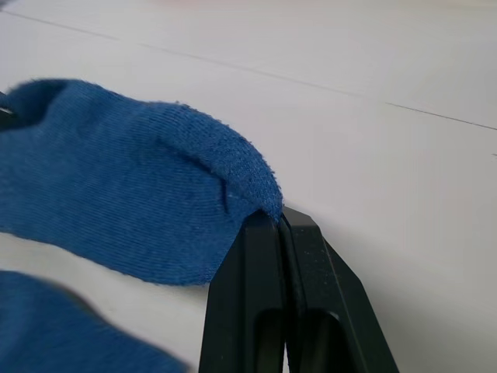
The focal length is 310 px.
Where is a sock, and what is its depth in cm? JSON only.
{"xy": [145, 188], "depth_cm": 11.6}
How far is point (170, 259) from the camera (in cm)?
11.6
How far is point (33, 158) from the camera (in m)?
0.140
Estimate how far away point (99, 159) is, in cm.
12.6
